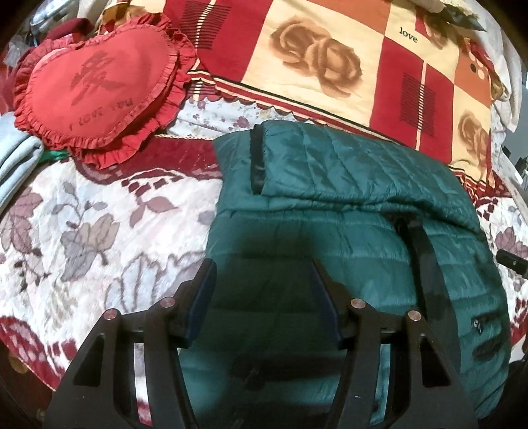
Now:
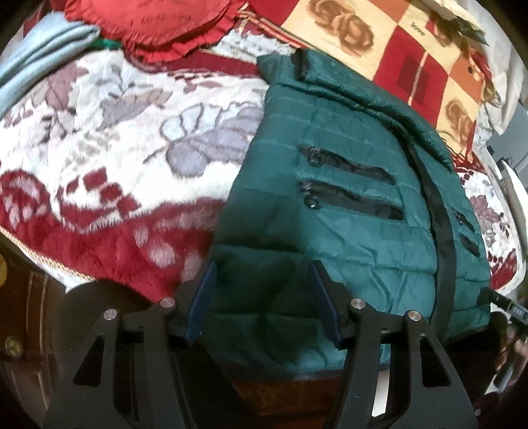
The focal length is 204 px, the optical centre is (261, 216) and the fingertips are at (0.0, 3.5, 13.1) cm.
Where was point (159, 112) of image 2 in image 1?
[102, 271]
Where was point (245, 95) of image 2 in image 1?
[188, 234]
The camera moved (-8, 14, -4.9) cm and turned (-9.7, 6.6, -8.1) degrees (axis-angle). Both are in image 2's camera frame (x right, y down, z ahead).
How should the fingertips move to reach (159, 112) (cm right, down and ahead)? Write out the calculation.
Match in image 1: (102, 271)
Lens distortion: too large to triangulate
Estimated depth: about 21.4 cm
Right of the camera: about -13.2 cm
Down from the camera: about -13.4 cm
From the fingertips = (right, down, depth) - fingertips = (-13.2, -13.4, 21.4) - (0.0, 3.5, 13.1) = (-13.2, -16.9, 8.3) cm
Would the fingertips close on that exact spot? no
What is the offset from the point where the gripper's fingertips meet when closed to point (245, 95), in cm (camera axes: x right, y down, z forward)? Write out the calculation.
Match in image 1: (188, 234)
Lens distortion: too large to triangulate
Estimated depth: about 24.9 cm
Right of the camera: about -2.2 cm
Down from the camera: about -16.8 cm
From the fingertips = (right, down, depth) - fingertips = (-2.2, -16.8, 24.9) - (0.0, 3.5, 13.1) = (-2.2, -20.3, 11.8) cm
Would the fingertips close on that exact spot? no
